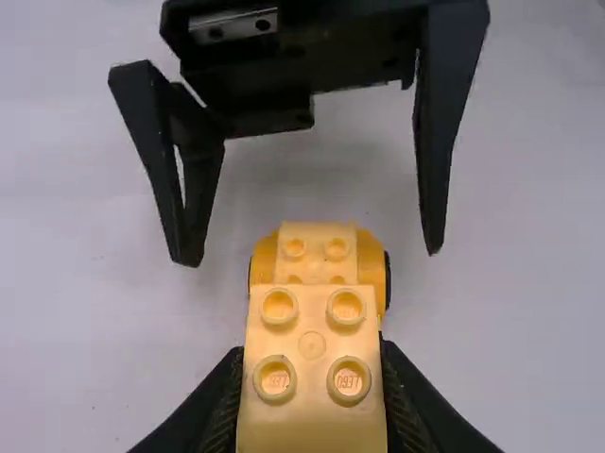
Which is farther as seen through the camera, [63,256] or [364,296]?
[63,256]

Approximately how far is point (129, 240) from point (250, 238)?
0.07 m

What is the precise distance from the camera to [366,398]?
8.0 cm

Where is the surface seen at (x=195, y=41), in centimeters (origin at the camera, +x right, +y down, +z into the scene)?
(-4.7, -7.7, 14.9)

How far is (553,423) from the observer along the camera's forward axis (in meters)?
0.14

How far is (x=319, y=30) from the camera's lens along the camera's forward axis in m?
0.13

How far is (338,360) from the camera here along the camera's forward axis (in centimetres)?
8.2

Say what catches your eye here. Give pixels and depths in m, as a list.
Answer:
- yellow block (312, 425): 0.078 m

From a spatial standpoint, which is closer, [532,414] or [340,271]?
[340,271]

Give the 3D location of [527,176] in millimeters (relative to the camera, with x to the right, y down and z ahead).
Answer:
(126, -32, 213)

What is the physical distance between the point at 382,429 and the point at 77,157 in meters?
0.25

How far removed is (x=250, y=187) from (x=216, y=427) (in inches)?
6.60

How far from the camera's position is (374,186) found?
0.704 ft

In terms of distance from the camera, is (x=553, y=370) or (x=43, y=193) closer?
(x=553, y=370)

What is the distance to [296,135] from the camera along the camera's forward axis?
241mm

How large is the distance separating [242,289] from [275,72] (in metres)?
0.10

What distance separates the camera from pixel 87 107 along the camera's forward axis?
0.888 feet

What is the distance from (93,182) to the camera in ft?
0.74
